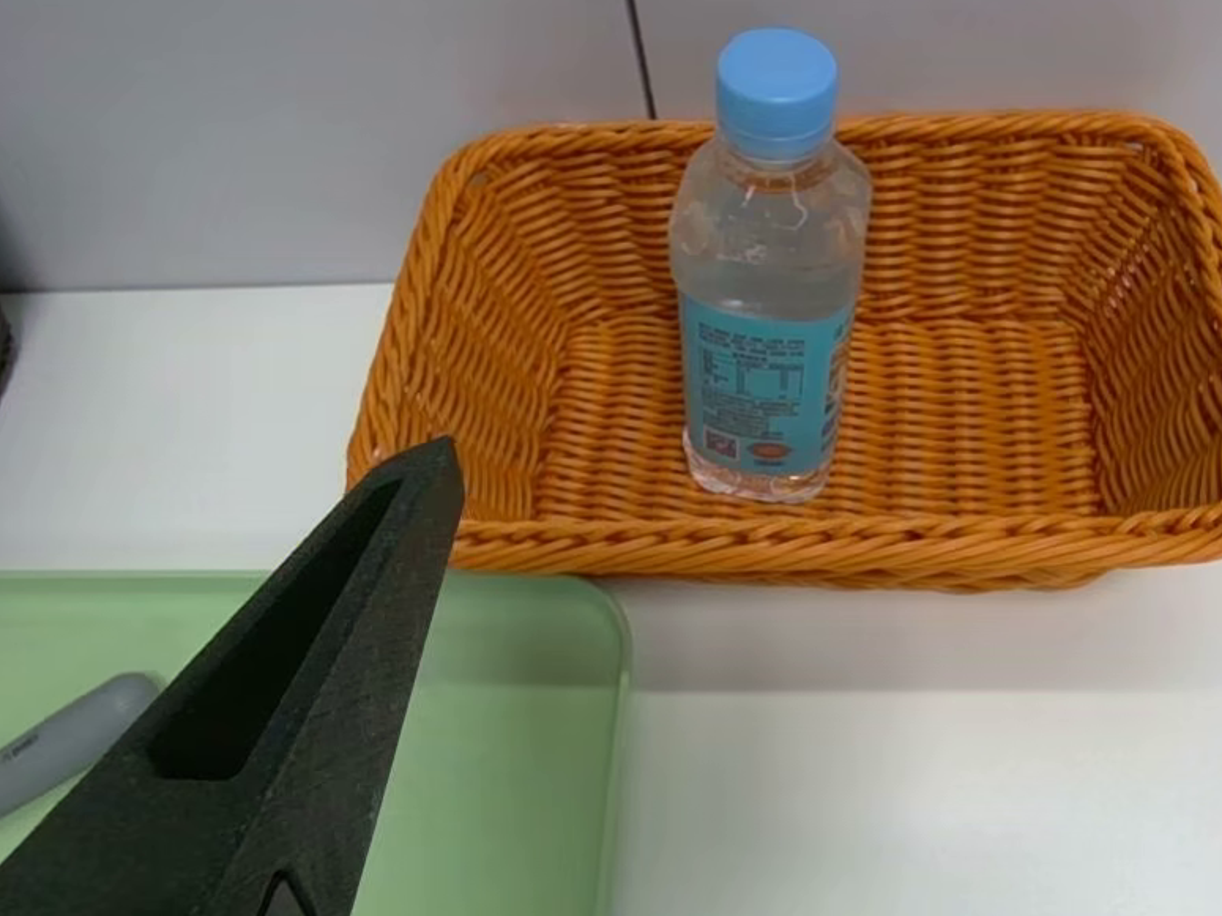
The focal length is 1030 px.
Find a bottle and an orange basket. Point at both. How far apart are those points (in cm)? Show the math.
Bottle: at (768, 227), depth ~ 28.9 cm
Orange basket: at (1061, 401), depth ~ 41.9 cm
Difference across the image ~ 12.6 cm
Depth difference = 41.9 - 28.9 = 13.0 cm
Total distance = sqrt(difference across the image**2 + depth difference**2) = sqrt(12.6**2 + 13.0**2) = 18.1 cm
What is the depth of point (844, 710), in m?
0.368
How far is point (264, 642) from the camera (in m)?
0.087
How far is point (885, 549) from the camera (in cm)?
30.4
